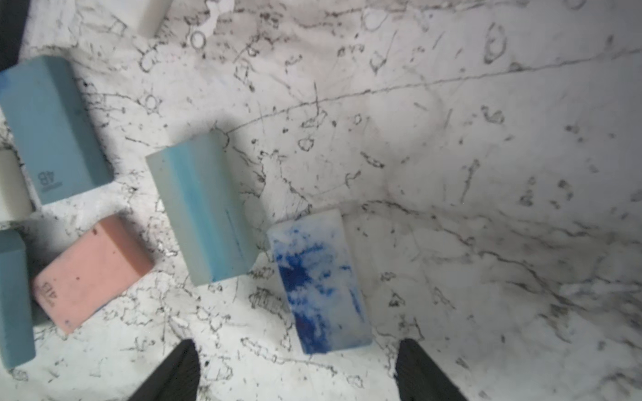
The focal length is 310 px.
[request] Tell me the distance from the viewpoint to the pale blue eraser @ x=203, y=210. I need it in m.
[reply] 0.098 metres
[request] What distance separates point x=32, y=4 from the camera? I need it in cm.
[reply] 10.1 centimetres
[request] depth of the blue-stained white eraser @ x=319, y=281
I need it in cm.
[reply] 10.5 centimetres
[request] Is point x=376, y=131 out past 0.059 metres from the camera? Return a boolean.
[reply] True
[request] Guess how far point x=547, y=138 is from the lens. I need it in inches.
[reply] 3.9 inches
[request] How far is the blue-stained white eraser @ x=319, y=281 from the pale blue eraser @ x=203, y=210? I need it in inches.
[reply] 1.7 inches
